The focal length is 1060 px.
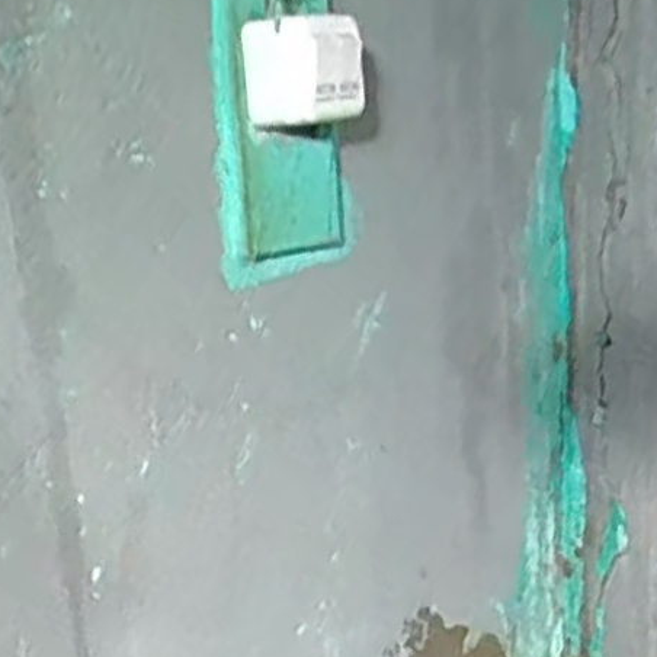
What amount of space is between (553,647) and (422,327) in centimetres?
35.7

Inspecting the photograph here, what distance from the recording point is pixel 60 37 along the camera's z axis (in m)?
0.535

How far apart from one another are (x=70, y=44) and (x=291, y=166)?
0.155 meters

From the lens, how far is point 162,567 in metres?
0.609

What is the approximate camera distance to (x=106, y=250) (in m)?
0.565

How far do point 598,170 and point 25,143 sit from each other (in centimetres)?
52.4

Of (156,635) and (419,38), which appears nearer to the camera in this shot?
(156,635)

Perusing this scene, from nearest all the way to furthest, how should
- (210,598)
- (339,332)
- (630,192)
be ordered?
(210,598) < (339,332) < (630,192)

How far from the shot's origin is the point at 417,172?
0.768 m

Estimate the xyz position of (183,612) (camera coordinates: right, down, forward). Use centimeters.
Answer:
(-8.6, 16.9, 62.6)

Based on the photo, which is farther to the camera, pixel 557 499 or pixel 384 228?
pixel 557 499

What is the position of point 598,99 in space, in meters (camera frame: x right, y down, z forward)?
(0.225, -0.190, 0.883)

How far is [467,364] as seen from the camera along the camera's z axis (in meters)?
0.821

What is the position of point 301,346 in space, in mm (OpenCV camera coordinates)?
(-17, 12, 685)

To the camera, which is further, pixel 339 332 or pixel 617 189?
pixel 617 189

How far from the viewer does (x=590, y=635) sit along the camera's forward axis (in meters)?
0.957

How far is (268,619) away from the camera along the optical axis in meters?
0.684

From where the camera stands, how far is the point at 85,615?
57.4 cm

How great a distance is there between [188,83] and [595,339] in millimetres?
455

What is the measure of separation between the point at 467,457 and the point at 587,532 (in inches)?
7.55

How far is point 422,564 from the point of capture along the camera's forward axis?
2.613 ft

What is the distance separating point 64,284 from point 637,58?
52.8 cm

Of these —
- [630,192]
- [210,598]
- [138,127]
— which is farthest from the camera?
[630,192]
